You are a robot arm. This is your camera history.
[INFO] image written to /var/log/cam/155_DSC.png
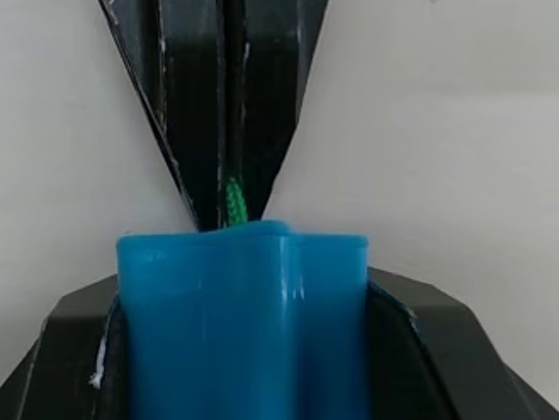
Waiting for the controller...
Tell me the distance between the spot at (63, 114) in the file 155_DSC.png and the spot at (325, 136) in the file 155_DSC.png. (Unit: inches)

Around 1.6 inches.

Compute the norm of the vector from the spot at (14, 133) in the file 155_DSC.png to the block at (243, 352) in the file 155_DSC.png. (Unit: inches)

About 2.0 inches apart.

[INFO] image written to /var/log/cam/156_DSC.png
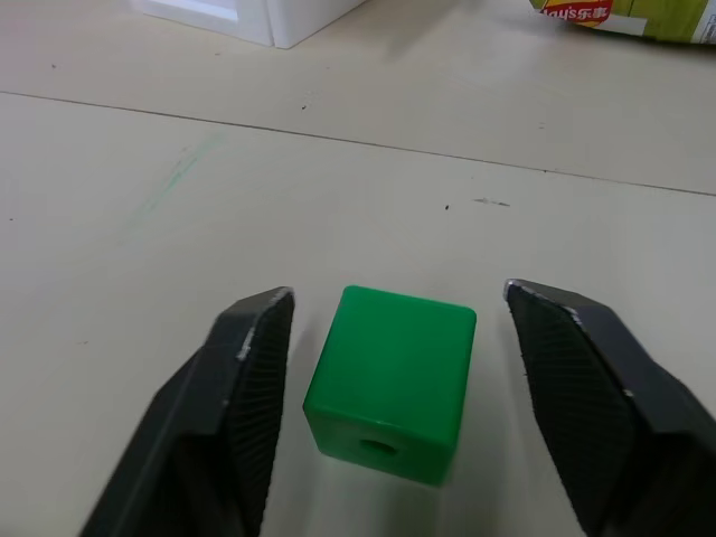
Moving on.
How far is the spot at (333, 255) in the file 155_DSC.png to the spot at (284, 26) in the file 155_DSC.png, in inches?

I'd say 1.1 inches.

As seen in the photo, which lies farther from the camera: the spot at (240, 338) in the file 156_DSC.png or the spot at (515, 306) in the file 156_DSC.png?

I think the spot at (515, 306) in the file 156_DSC.png.

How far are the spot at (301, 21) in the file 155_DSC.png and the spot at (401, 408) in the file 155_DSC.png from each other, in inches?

Somewhere around 1.8 inches.

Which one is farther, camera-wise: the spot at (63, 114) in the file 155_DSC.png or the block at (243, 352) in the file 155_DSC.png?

Looks like the spot at (63, 114) in the file 155_DSC.png.

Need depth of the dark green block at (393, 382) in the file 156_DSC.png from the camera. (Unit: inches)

Maybe 3.3 inches.

